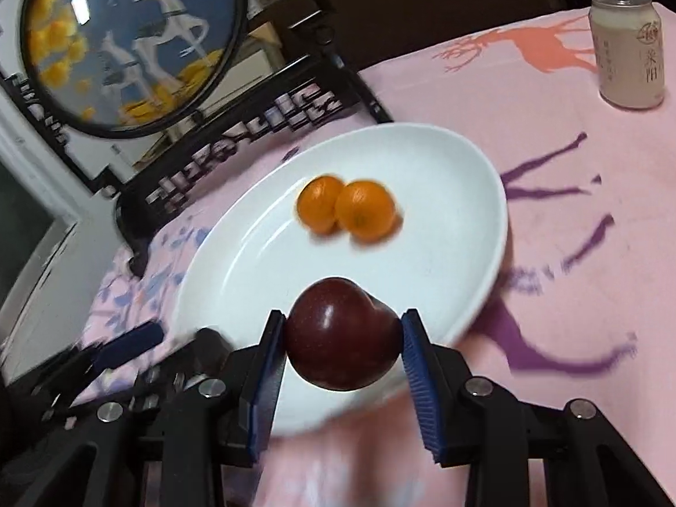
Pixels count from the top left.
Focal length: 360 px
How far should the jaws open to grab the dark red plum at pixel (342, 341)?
About 3.8 cm, judging by the image.
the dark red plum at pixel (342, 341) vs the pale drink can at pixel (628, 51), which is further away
It's the pale drink can.
